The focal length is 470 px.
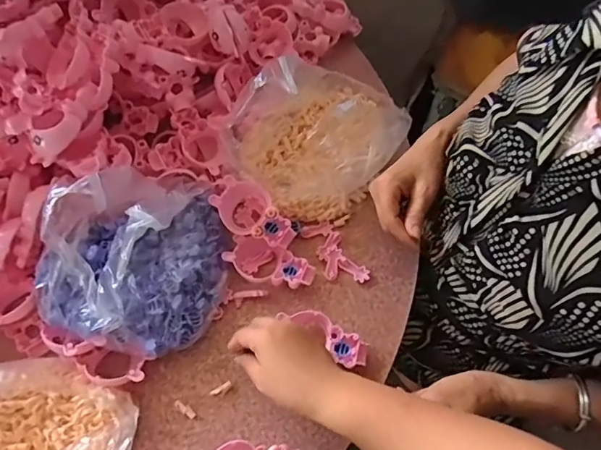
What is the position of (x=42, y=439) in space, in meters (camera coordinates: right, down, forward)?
(-0.253, 0.210, 0.463)

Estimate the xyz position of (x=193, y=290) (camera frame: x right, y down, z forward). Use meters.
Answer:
(-0.119, 0.073, 0.528)

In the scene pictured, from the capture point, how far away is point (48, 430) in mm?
466

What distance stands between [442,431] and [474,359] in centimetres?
24.6

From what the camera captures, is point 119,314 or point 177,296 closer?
point 119,314

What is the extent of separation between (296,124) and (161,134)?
17.8cm

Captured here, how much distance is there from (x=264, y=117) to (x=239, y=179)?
4.30 inches

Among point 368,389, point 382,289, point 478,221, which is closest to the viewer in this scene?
point 368,389

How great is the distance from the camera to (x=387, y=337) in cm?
53.4

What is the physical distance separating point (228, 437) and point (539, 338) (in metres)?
0.317

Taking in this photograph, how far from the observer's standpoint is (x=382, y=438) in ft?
1.194

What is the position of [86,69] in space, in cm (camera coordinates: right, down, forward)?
(-23.5, -17.1, 52.0)

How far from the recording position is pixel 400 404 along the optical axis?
1.205 feet

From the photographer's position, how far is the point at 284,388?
0.404m

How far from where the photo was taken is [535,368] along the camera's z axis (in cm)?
51.4

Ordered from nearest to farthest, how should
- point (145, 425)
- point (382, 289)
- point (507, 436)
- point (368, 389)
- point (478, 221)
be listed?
1. point (507, 436)
2. point (368, 389)
3. point (478, 221)
4. point (145, 425)
5. point (382, 289)

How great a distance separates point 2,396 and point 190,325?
0.628 ft

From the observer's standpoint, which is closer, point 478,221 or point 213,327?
point 478,221

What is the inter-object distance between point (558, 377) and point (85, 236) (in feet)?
1.740

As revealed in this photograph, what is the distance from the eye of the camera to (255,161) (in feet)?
1.940

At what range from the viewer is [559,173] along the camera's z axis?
1.191 feet

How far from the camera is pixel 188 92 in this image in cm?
59.8

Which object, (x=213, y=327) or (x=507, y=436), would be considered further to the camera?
(x=213, y=327)
